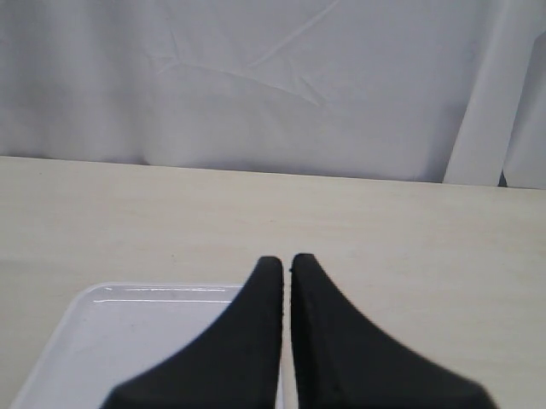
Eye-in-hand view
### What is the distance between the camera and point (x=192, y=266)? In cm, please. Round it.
48 cm or so.

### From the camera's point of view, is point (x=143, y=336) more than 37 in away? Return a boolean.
False

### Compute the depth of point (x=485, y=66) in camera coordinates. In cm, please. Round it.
Depth: 59 cm.

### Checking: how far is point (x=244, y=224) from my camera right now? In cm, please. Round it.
Around 56 cm.

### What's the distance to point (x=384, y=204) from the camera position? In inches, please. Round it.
Around 24 in.

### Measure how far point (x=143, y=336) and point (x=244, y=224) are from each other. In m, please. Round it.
0.20 m or so.

